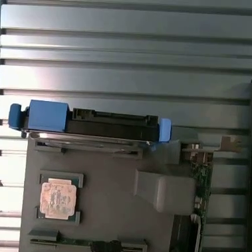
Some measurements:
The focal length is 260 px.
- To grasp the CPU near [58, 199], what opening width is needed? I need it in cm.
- Around 4.5 cm, I'd say.
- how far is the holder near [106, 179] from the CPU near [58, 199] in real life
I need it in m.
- ~0.066 m
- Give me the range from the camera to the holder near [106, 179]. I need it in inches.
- Roughly 13.2 in from the viewpoint.
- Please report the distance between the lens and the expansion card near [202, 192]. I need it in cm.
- Close to 26.7 cm.
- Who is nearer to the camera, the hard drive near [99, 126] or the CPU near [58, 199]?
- The hard drive, it seems.
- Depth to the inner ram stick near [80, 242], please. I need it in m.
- The inner ram stick near [80, 242] sits about 0.323 m away.
